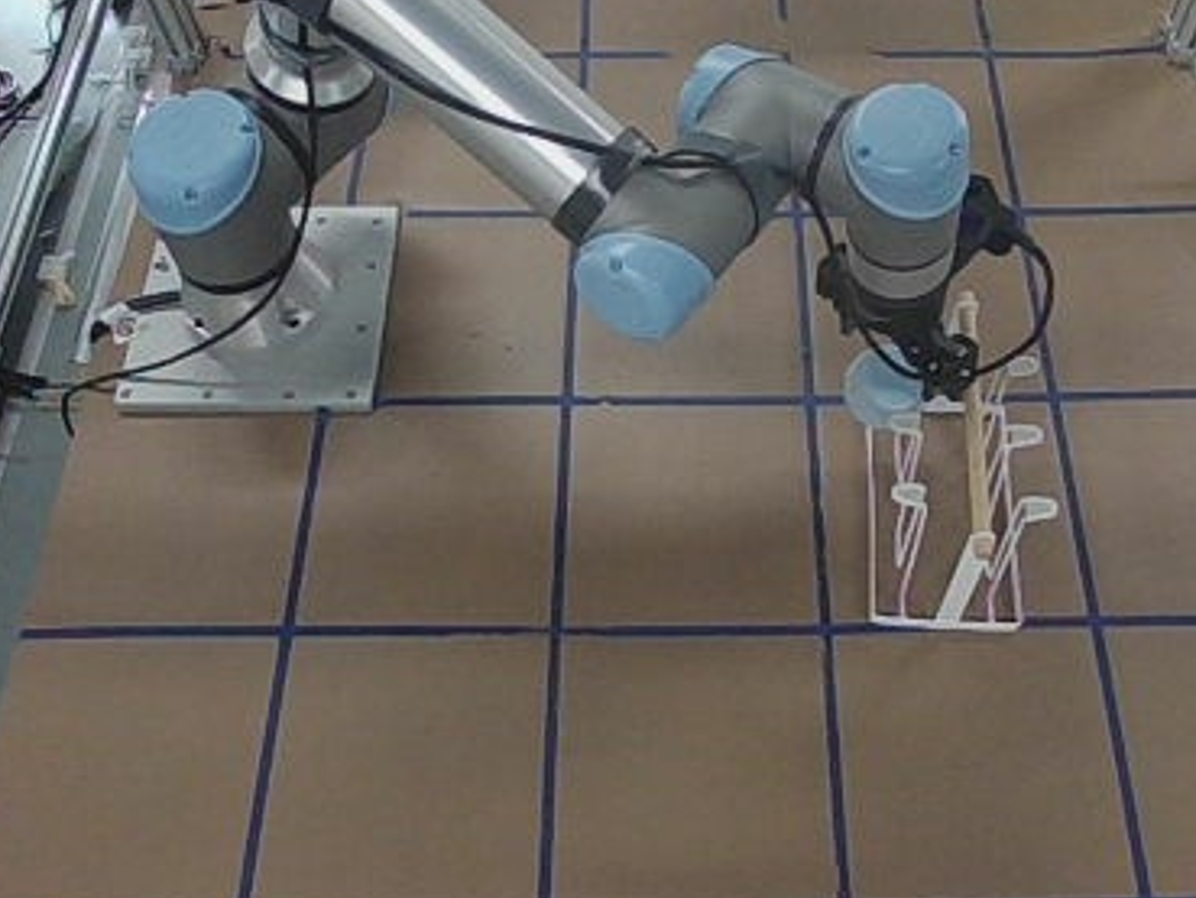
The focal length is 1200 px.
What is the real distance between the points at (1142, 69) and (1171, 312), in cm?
35.3
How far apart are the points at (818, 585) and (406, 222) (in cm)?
59.8
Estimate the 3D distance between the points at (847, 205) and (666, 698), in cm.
47.0
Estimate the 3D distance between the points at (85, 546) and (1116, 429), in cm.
97.7
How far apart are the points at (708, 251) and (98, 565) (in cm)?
69.6
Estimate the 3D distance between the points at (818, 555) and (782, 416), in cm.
15.3
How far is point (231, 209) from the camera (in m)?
1.038
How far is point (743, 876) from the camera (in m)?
0.958
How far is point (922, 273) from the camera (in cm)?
81.9
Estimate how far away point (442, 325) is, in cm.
122.6
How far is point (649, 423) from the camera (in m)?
1.166
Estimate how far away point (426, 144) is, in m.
1.346
